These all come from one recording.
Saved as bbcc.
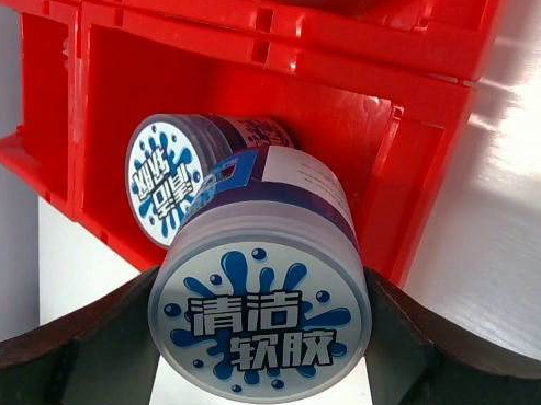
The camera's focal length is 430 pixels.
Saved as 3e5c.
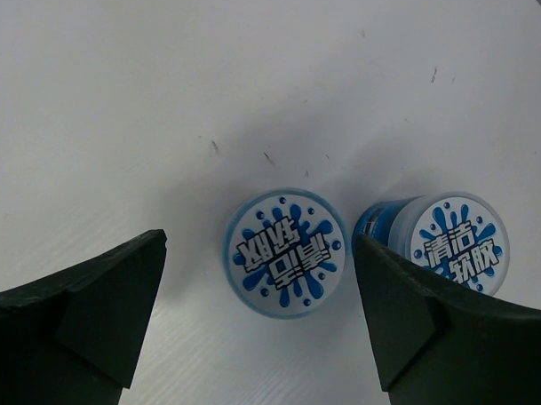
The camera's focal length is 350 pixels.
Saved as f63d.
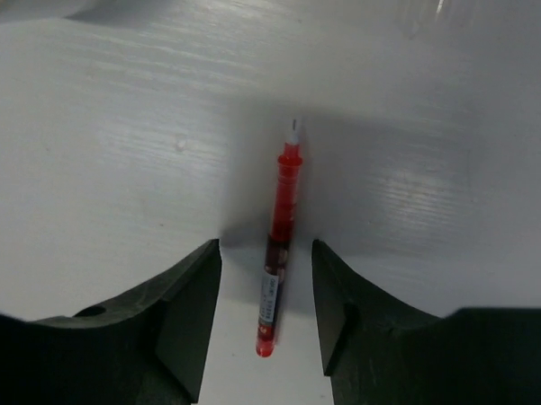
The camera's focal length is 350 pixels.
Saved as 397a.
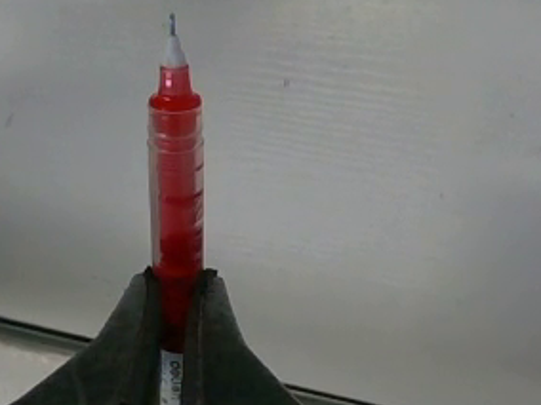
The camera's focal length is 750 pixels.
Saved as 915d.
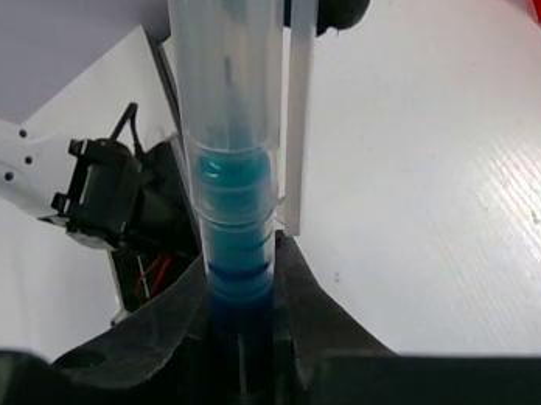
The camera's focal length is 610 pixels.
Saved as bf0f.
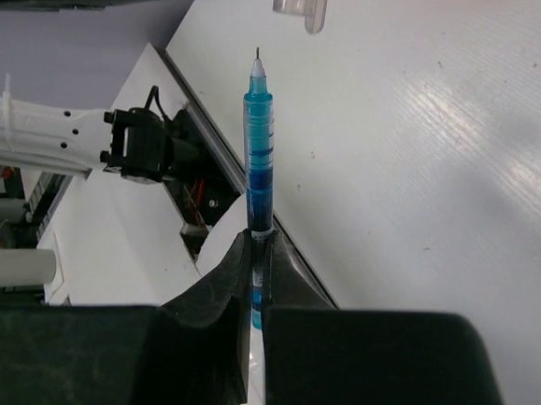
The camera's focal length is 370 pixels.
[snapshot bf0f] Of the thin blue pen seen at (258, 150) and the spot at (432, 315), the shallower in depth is the spot at (432, 315).
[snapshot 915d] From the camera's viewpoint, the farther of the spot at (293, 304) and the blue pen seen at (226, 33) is the spot at (293, 304).
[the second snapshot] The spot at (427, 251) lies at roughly 18.2 cm from the camera.
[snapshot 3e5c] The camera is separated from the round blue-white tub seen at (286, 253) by 16.9 cm.
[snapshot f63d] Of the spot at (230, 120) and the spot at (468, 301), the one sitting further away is the spot at (468, 301).
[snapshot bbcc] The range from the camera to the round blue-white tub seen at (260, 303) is 11.4 cm.
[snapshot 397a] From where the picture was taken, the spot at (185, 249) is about 13.9 cm away.
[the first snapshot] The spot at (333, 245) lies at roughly 11.3 cm from the camera.
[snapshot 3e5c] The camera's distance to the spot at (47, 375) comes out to 7.4 cm.
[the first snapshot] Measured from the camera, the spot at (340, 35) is 13.5 cm away.
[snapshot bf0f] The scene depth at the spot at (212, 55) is 57.0 cm.
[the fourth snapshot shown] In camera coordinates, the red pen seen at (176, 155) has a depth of 13.0 cm.
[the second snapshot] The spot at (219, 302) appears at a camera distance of 22.8 cm.
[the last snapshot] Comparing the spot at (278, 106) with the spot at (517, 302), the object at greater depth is the spot at (278, 106).
